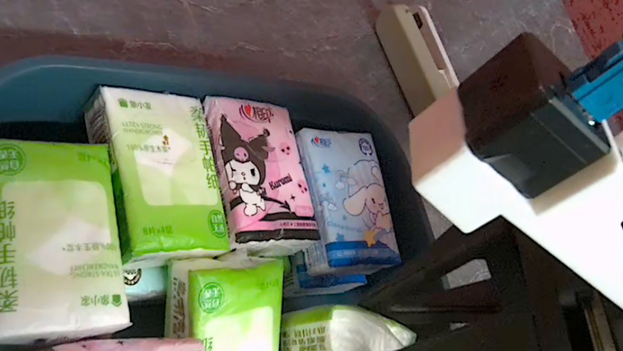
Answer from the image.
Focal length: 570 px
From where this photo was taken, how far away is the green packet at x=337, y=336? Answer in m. From the viewpoint of this photo, the green packet at x=337, y=336 is 0.254 m away.
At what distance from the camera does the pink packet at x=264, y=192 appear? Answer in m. The pink packet at x=264, y=192 has a depth from the camera of 0.281 m.
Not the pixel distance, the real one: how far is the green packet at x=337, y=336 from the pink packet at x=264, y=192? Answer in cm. In the real scene, the green packet at x=337, y=336 and the pink packet at x=264, y=192 are separated by 7.3 cm, point to point.
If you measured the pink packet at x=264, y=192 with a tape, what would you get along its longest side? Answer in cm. The longest visible dimension of the pink packet at x=264, y=192 is 7.5 cm.
